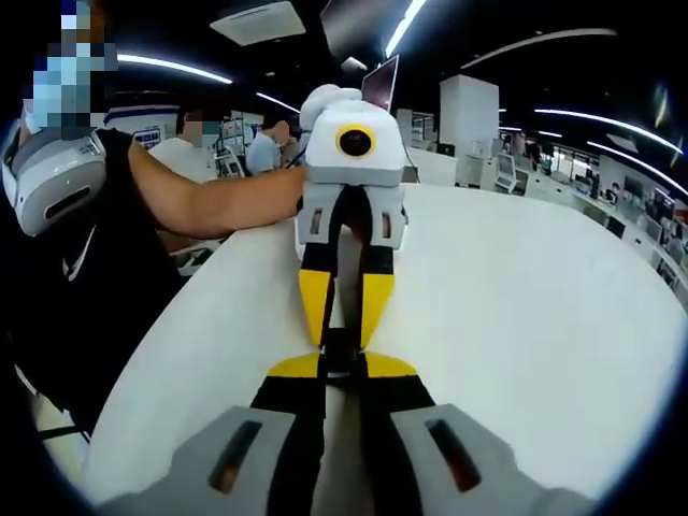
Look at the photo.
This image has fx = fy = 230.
Q: I'm trying to tell which is farther from the camera, pixel column 471, row 156 or pixel column 262, row 232.
A: Pixel column 471, row 156 is further.
Q: Is distance camera to pixel column 266, row 210 smaller than 60 cm? Yes or no?
A: yes
Q: How far from the camera would you say pixel column 190, row 396 is? A rough figure will do.
A: The depth is 10 cm.
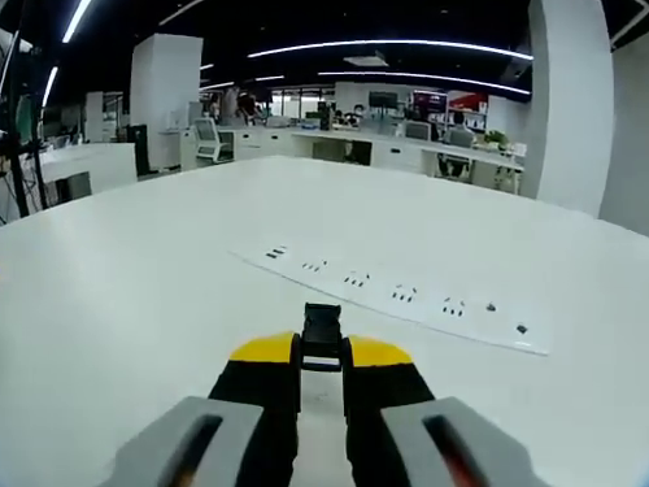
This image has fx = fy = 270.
Q: I'm trying to tell which is farther from the camera, pixel column 366, row 69 or pixel column 142, row 338.
A: Pixel column 366, row 69 is further.
Q: Is distance camera to pixel column 477, row 359 smaller than 30 cm? Yes or no?
A: yes
Q: How far from the camera would you say pixel column 436, row 86 is? A rough figure will do.
A: The depth is 408 cm.
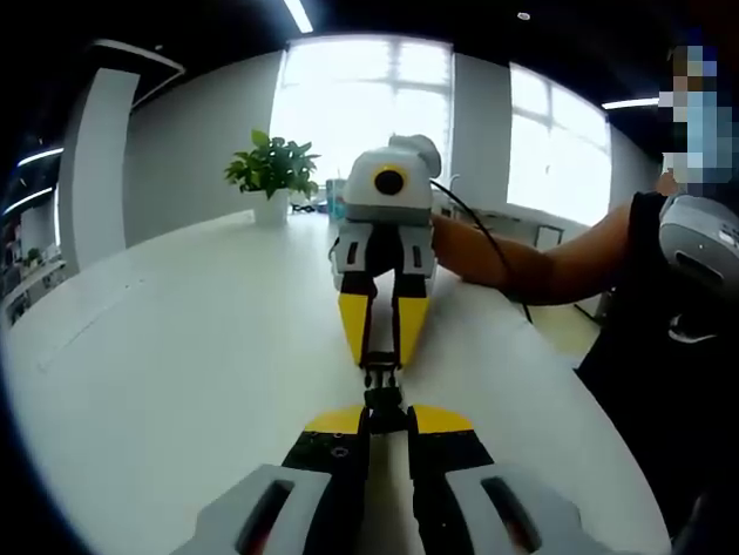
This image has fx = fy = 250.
Q: I'm trying to tell which is farther from the camera, pixel column 214, row 462 or pixel column 421, row 268.
A: Pixel column 421, row 268 is further.
Q: Is distance camera to pixel column 372, row 134 smaller than 310 cm? Yes or no?
A: yes
Q: How far from the camera would you say pixel column 209, row 365 is? A rough figure will do.
A: The depth is 16 cm.
